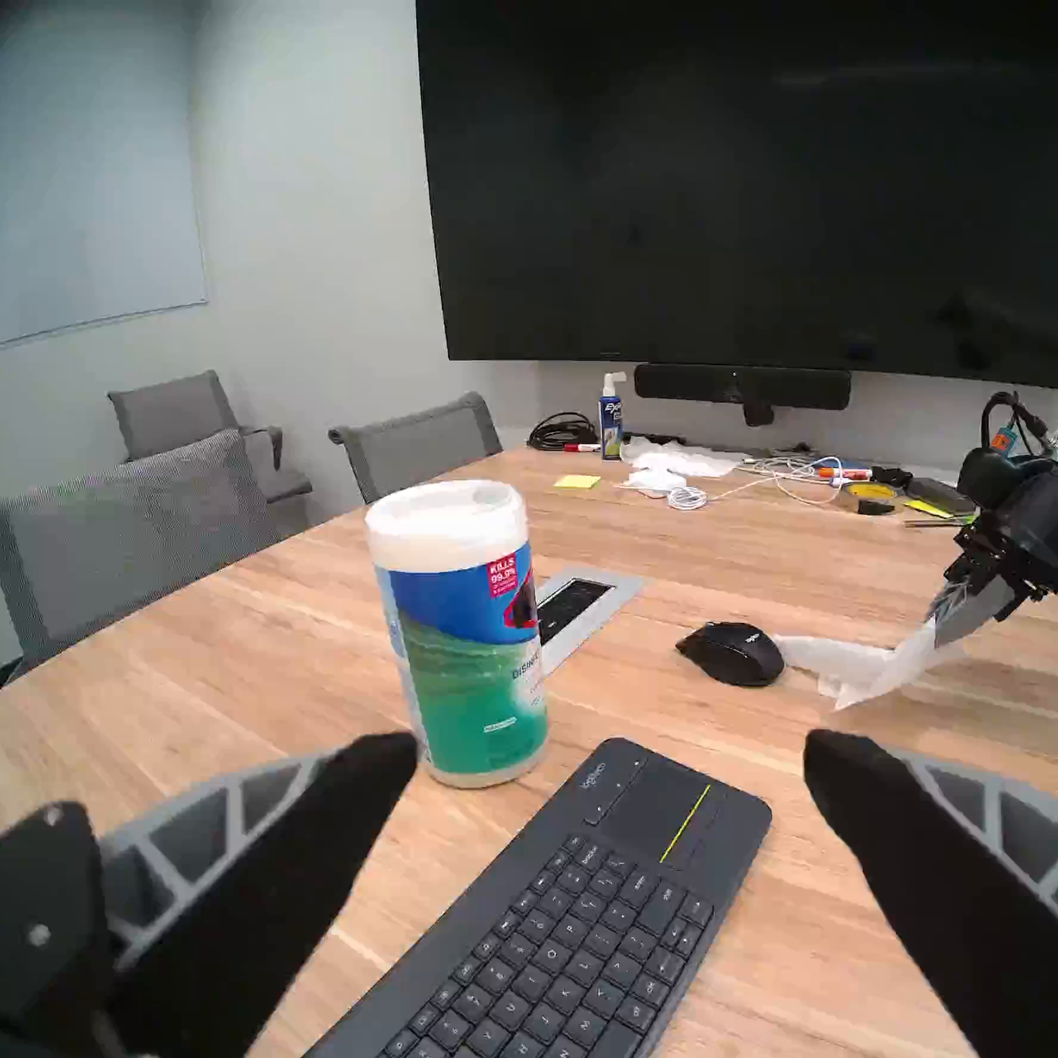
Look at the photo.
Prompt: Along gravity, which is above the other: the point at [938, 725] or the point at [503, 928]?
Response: The point at [503, 928]

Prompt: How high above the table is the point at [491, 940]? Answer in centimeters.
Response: 2.1 cm

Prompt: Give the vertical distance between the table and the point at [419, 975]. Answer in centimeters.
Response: 2.1 cm

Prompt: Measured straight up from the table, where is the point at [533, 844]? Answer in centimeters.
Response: 2.1 cm

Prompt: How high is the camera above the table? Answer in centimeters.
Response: 33.1 cm

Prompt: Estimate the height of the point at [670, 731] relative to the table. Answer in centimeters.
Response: 0.0 cm

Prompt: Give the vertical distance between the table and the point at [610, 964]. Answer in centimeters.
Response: 1.7 cm

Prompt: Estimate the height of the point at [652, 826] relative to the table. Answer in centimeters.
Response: 1.7 cm

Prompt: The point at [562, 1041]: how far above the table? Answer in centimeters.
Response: 1.7 cm

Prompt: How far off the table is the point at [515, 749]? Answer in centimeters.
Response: 3.2 cm

